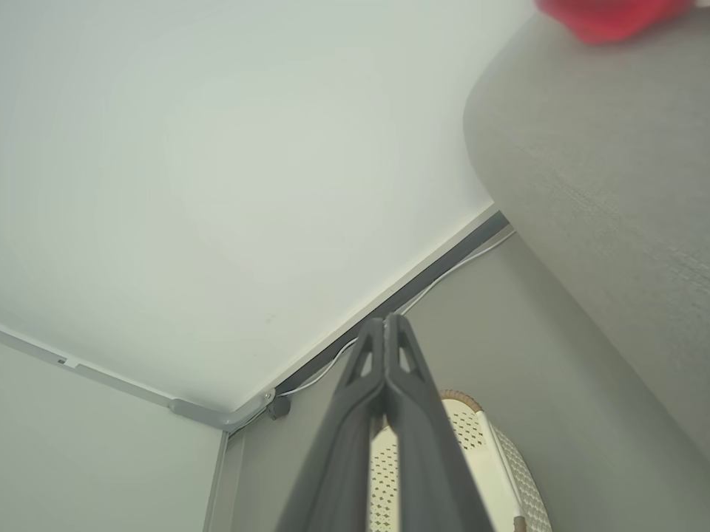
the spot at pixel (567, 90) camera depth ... 30.1cm.
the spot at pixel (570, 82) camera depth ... 30.2cm.
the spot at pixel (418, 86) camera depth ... 63.6cm.
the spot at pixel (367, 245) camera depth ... 80.8cm.
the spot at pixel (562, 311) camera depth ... 57.8cm.
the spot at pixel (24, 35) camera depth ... 56.1cm.
